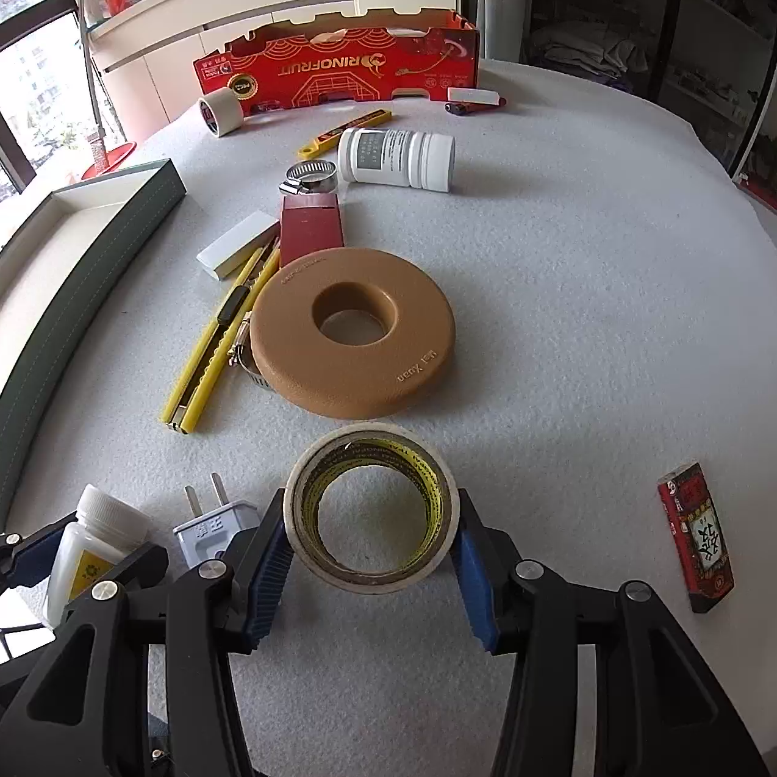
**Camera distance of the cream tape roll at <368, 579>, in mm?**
Maybe 89 mm.

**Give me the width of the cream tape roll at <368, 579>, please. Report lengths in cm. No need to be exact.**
Around 5 cm, I'd say.

